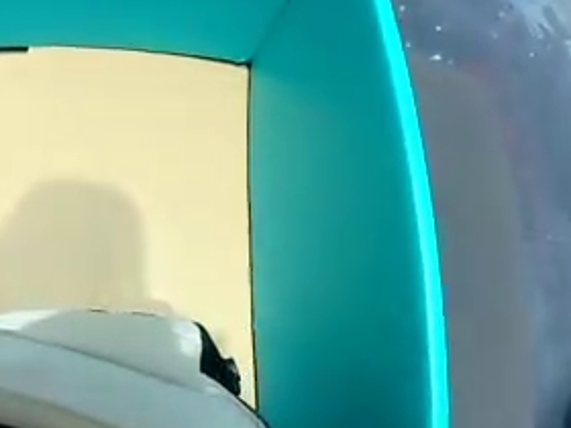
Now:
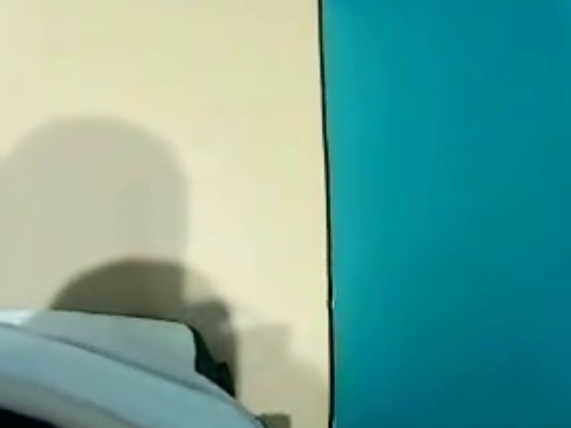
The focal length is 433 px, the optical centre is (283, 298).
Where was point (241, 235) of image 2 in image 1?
[183, 272]
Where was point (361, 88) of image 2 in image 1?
[272, 155]
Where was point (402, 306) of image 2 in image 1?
[294, 321]
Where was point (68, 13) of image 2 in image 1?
[50, 97]
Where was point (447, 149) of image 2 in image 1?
[317, 204]
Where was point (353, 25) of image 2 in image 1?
[269, 101]
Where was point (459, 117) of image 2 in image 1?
[324, 180]
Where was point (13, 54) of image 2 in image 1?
[8, 130]
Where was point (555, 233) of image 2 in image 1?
[372, 261]
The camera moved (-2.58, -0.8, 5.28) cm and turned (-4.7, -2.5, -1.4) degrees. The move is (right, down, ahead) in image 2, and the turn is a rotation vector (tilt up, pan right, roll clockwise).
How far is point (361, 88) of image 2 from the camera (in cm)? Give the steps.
Same point in image 1: (272, 155)
Lens distortion: too large to triangulate
Estimated depth ≈ 15.7 cm
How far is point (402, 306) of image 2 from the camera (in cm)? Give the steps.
Same point in image 1: (294, 321)
Lens distortion: small
Without the rotation = (294, 321) rotated by (4.7, 2.5, 1.4) degrees = (313, 286)
Disparity in x = 313 − 402 = -89 px
Pixels from centre = 313 − 283 = 30 px
Depth = (focal length × move right − pixels from centre × move ahead) ÷ disparity = (433 × (-2.58) − 30 × 5.28) ÷ (-89) = (-1117.14 − 158.4) ÷ (-89) = -1275.54 ÷ (-89) = 14.3 cm
